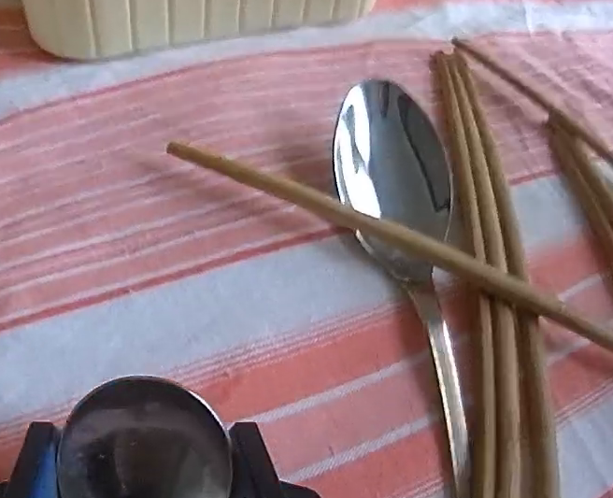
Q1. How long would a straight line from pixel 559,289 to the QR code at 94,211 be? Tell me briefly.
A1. No QR code in view, so I can't say.

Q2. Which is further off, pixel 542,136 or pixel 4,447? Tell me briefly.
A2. pixel 542,136

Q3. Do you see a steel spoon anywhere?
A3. yes

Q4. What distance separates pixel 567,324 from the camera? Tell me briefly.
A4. Approximately 16.9 cm.

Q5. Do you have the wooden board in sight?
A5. no

